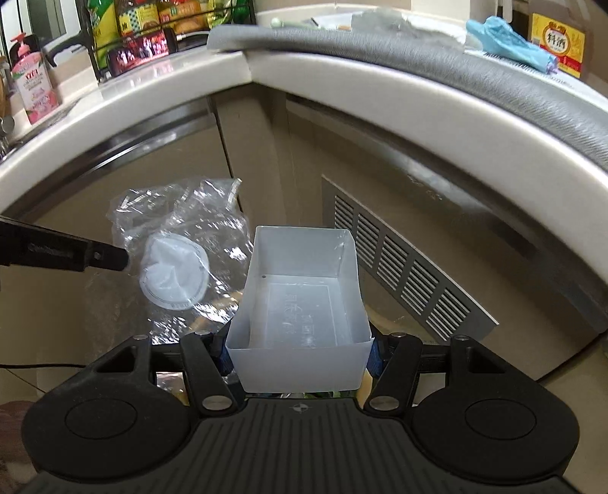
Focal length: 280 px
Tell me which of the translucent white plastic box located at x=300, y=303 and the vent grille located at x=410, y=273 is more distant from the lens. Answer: vent grille
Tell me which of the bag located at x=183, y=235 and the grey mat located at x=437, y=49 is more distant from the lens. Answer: bag
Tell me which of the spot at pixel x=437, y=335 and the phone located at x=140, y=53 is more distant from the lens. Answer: phone located at x=140, y=53
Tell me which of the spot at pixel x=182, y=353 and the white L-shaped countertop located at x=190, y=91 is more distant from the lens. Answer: white L-shaped countertop located at x=190, y=91
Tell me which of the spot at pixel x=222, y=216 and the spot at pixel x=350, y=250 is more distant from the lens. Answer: spot at pixel x=222, y=216
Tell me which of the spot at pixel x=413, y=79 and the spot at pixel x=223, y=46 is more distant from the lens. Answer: spot at pixel x=223, y=46
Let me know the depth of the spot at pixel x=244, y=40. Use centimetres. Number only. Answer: 23.8
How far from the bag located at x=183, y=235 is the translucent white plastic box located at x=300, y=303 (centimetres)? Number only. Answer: 12.0
